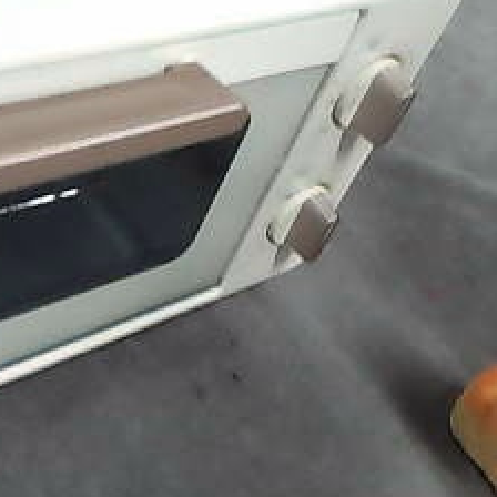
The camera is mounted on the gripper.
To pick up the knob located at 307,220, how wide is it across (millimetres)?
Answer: 26 millimetres
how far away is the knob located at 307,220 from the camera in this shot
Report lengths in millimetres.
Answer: 467 millimetres
